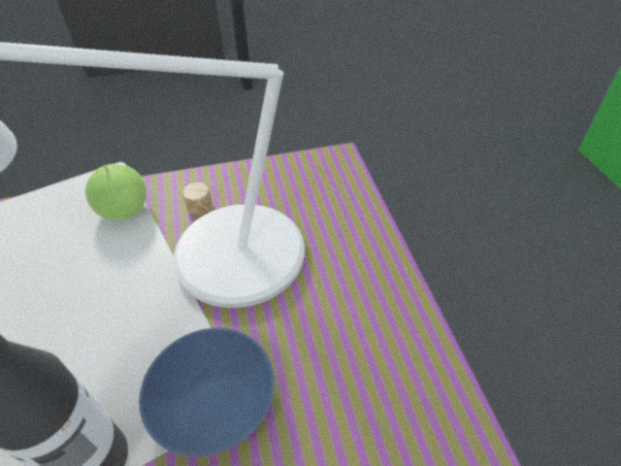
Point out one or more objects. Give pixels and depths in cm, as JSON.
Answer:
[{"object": "bowl", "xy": [206, 392], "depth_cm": 43.8}]

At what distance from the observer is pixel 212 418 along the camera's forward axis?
421 millimetres

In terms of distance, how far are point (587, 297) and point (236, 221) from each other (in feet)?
4.343

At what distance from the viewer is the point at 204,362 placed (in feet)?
1.500

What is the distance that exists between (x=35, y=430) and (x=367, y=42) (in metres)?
2.740

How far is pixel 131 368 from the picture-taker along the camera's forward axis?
46.1 centimetres

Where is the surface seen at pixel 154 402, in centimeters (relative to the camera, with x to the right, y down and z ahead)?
(-14.2, 15.4, 42.0)

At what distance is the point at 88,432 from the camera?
33.7cm

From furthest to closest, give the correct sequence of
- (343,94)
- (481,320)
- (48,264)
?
(343,94) → (481,320) → (48,264)

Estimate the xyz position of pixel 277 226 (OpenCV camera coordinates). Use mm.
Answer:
(-40, -8, 567)

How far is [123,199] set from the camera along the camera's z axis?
56.2 centimetres

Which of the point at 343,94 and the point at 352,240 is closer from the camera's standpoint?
the point at 352,240

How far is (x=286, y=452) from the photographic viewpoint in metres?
0.405

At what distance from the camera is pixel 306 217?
1.977 feet

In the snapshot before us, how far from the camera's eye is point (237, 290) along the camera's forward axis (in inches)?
19.75

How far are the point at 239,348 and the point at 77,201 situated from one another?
34.1 centimetres

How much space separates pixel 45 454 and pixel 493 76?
100.85 inches

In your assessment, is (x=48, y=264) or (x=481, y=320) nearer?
(x=48, y=264)
